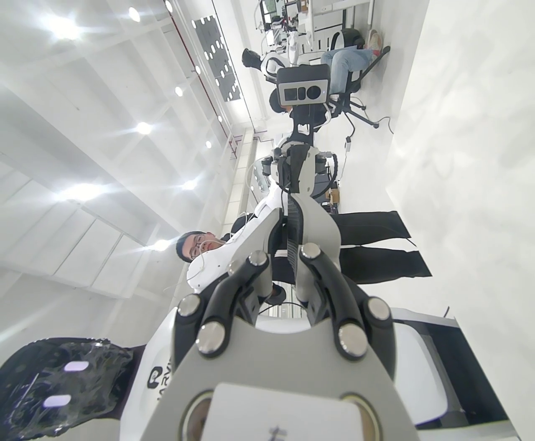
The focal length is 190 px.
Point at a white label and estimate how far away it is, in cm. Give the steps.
Position in the image: (242, 412)
Opposite edges: (209, 412), (359, 412)
Size in the image = 359 - 209 = 150 px
Actual size ≈ 3.6 cm
Distance from the camera = focal length * actual size / size in the image = 190 * 3.6 / 150 = 4.6 cm
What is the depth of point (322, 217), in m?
0.105
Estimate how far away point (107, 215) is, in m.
3.097
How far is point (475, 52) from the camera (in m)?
0.229
